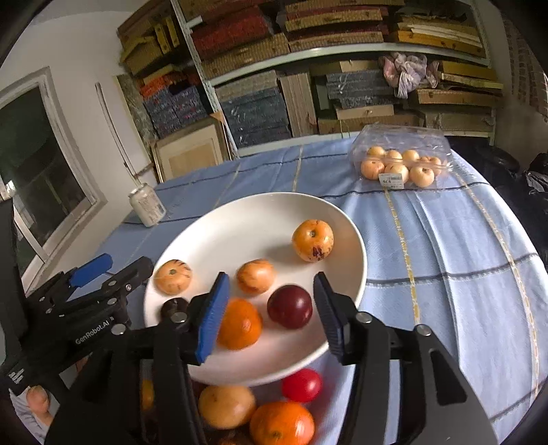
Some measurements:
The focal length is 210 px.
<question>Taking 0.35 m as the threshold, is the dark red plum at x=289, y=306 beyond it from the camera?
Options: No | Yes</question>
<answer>No</answer>
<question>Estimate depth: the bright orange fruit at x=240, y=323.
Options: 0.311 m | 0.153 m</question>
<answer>0.153 m</answer>
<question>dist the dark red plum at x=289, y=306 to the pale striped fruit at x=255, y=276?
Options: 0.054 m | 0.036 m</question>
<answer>0.054 m</answer>
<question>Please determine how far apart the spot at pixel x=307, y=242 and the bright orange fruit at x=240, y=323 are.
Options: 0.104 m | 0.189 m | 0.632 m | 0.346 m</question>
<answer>0.104 m</answer>
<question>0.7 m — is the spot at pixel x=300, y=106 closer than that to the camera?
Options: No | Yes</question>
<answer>No</answer>
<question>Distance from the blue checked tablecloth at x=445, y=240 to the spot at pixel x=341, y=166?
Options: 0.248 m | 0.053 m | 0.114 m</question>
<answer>0.248 m</answer>
